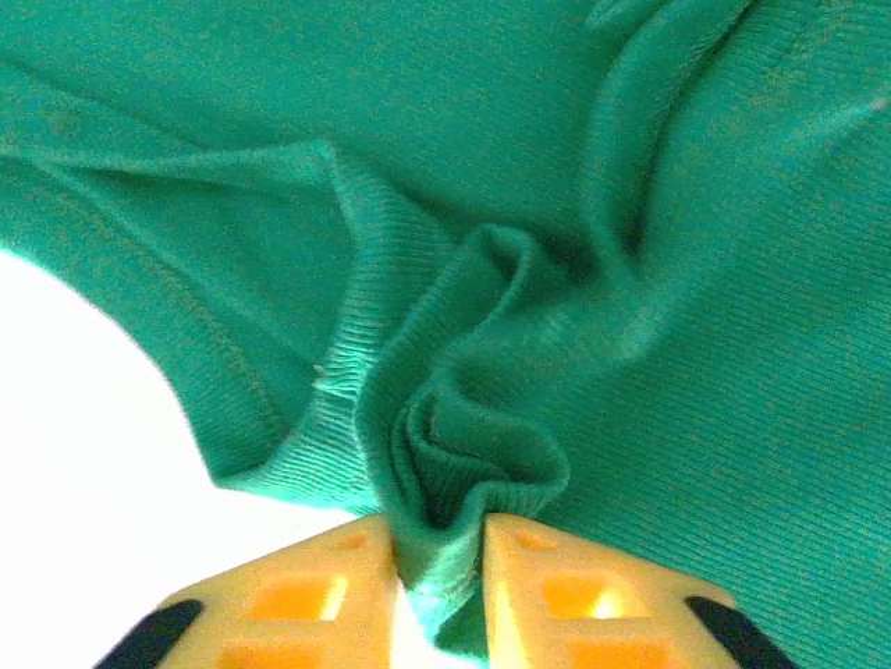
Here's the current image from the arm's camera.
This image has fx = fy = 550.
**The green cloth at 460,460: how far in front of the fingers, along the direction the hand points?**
0.6 centimetres

